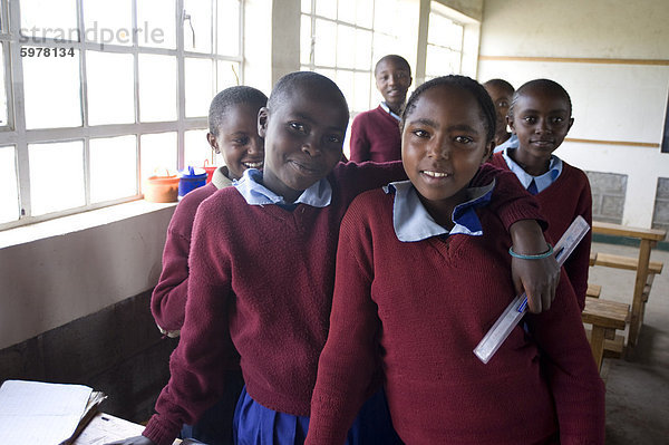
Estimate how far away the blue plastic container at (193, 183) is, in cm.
239.5
